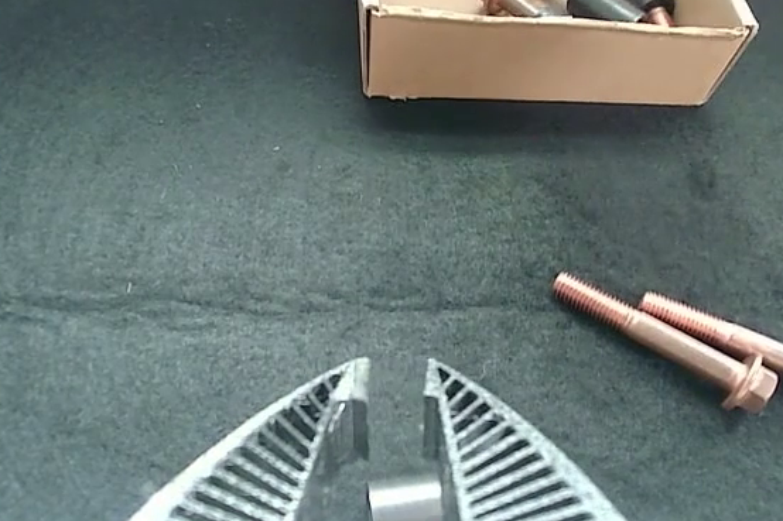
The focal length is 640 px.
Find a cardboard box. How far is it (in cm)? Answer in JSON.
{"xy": [428, 43], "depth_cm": 22.8}
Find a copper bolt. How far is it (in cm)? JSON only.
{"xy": [749, 381], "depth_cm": 19.1}
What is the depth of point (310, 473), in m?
0.095
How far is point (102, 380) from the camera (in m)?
0.181
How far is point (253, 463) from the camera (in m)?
0.096
